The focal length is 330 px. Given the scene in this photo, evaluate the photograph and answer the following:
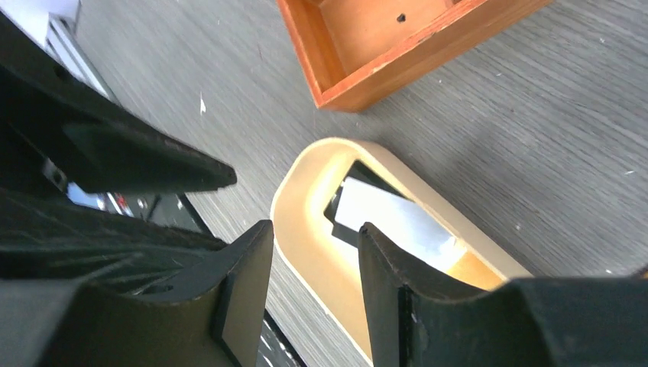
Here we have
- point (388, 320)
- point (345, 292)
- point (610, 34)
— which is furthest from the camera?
point (345, 292)

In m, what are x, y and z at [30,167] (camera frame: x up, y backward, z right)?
(0.008, -0.134, -0.119)

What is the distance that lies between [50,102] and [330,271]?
0.197 m

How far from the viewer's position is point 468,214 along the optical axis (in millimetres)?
204

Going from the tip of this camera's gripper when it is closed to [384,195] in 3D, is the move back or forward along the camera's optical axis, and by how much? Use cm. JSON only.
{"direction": "forward", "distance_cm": 7.9}

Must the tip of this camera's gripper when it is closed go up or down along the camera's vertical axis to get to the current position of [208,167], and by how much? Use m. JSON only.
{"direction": "up", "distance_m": 0.027}

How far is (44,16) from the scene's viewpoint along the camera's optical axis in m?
0.541

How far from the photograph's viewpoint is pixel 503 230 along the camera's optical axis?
193 millimetres

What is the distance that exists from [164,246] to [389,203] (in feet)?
0.489

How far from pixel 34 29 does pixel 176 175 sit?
0.619 metres

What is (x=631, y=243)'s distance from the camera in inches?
6.35

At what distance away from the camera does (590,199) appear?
0.553 feet

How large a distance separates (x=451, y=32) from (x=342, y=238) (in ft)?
0.502

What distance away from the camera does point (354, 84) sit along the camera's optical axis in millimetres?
186

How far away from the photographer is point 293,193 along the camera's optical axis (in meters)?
0.246

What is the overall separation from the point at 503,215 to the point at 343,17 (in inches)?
6.70

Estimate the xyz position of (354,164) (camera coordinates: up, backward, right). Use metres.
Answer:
(0.017, -0.241, 0.025)

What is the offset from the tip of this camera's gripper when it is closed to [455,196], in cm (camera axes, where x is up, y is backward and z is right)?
(1.2, -5.8, 8.8)

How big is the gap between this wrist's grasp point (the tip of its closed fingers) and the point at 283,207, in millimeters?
98

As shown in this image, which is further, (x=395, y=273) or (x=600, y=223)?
(x=600, y=223)

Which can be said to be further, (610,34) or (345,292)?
(345,292)

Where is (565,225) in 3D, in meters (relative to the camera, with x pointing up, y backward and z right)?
(-0.021, -0.176, 0.132)

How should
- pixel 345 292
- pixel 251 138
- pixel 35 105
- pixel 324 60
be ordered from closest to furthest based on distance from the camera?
pixel 35 105 < pixel 324 60 < pixel 345 292 < pixel 251 138

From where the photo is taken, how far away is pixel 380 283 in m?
0.097

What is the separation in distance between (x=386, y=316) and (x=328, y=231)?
17.2 centimetres

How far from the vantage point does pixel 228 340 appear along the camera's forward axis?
0.077 meters

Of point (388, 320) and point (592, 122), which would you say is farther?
point (592, 122)
